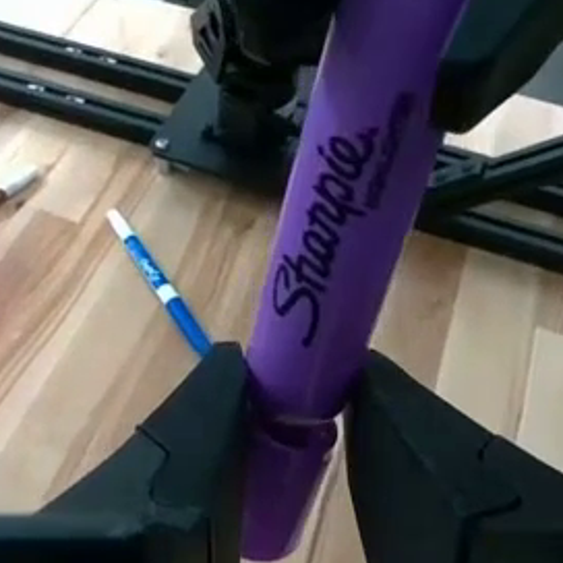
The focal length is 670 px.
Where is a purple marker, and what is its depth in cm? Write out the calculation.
Position in the image: (369, 145)
Opposite edges: (287, 194), (408, 231)
Span in the image = sqrt((408 - 287)^2 + (231 - 194)^2) = 127 px
Actual span: about 1.6 cm
Distance = focal length * actual span / span in the image = 670 * 1.6 / 127 = 8.4 cm
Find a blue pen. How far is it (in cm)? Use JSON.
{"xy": [147, 268], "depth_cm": 44.4}
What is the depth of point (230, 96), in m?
0.457
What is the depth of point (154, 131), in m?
0.513
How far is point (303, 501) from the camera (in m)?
0.101
